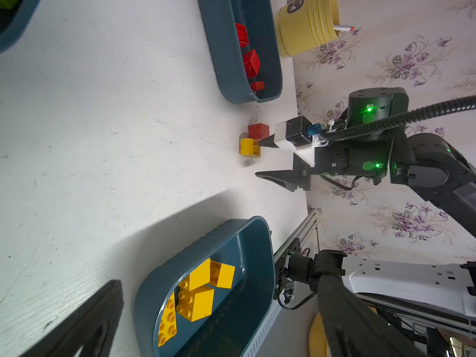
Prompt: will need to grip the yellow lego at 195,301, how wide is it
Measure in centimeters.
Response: 4.8 centimetres

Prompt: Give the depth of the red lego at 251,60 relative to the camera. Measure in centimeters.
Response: 40.0 centimetres

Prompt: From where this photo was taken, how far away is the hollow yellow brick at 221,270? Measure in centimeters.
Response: 31.0 centimetres

